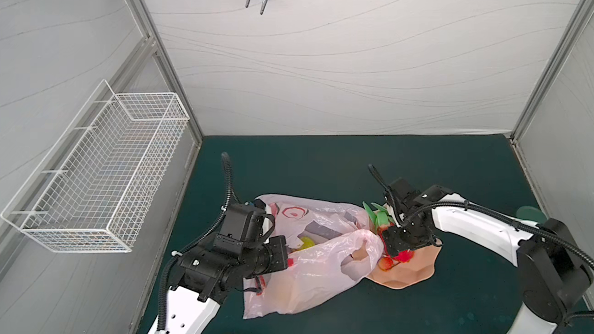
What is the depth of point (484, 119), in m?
1.23
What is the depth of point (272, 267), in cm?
64.5
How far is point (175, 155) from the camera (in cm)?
75.7
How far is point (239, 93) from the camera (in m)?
1.12
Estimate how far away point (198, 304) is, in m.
0.45
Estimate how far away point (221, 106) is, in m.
1.16
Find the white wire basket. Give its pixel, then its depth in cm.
(116, 154), 75.9 cm
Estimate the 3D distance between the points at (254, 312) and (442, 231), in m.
0.50
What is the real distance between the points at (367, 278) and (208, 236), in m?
0.44
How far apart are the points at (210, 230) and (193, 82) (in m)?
0.72
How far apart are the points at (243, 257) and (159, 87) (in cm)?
73.6
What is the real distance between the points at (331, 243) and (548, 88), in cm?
89.7
